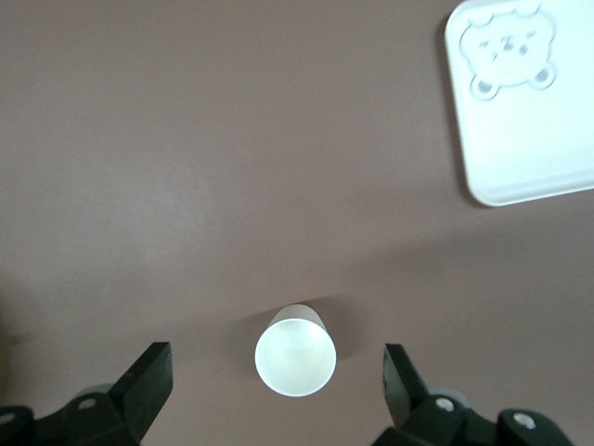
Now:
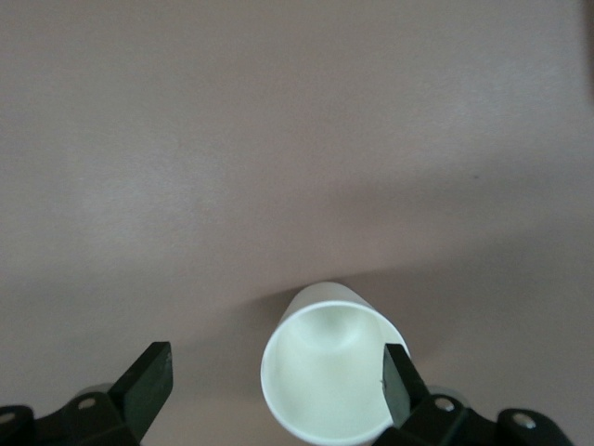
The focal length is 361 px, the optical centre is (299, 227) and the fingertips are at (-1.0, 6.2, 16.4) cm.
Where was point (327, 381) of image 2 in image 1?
[294, 365]
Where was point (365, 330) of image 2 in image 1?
[318, 335]
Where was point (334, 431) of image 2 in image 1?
[298, 390]
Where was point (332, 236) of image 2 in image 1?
[300, 275]
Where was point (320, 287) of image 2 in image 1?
[292, 307]
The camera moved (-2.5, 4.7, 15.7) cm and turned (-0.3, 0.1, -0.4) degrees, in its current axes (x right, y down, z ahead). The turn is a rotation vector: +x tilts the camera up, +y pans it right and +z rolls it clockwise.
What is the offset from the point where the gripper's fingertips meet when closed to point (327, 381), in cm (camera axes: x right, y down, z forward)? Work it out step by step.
Same point in image 1: (294, 365)
Lens distortion: small
With the camera's turn undone = (294, 365) rotated by (0.3, -0.1, 0.4) degrees = (292, 363)
Parallax in x = 292 - 327 = -35 px
Pixels from centre = 292 - 299 = -7 px
Depth = (focal length · move right - pixels from centre · move ahead) / parallax = (361 · (-2.5) - (-7) · 15.7) / (-35) = (-902.5 - (-109.9)) / (-35) = -792.6 / (-35) = 22.6 cm
Right of the camera = (x - centre x) · depth / focal length = (327 - 299) · 22.6 / 361 = 1.8 cm
Down from the camera = (y - centre y) · depth / focal length = (381 - 227) · 22.6 / 361 = 9.6 cm
Offset = (right, down, depth) - fingertips = (1.8, 9.6, 22.6) - (-1.0, 6.2, 16.4) = (2.8, 3.4, 6.2) cm
Between the fingers? no
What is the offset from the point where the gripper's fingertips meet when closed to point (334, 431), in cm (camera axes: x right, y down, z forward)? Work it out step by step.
Same point in image 1: (298, 390)
Lens distortion: small
With the camera's turn undone = (298, 390) rotated by (0.3, -0.1, 0.4) degrees = (296, 388)
Parallax in y = 388 - 431 = -43 px
Pixels from centre = 388 - 227 = 161 px
Depth = (focal length · move down - pixels from centre · move ahead) / parallax = (361 · 4.7 - 161 · 15.7) / (-43) = (1696.7 - 2527.7) / (-43) = -831 / (-43) = 19.3 cm
Right of the camera = (x - centre x) · depth / focal length = (334 - 299) · 19.3 / 361 = 1.9 cm
Down from the camera = (y - centre y) · depth / focal length = (431 - 227) · 19.3 / 361 = 10.9 cm
Offset = (right, down, depth) - fingertips = (1.9, 10.9, 19.3) - (-1.0, 6.2, 16.4) = (2.9, 4.7, 2.9) cm
Between the fingers? no
